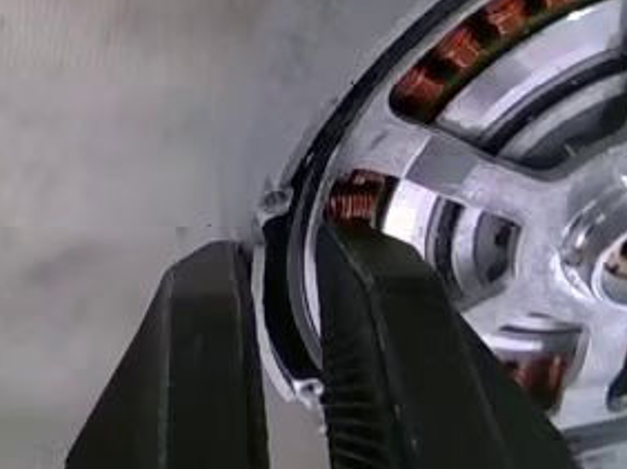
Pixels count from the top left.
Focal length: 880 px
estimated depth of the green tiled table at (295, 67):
not in this picture
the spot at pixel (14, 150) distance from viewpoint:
12 cm
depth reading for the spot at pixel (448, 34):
9 cm
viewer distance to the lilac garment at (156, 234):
no lilac garment in this image
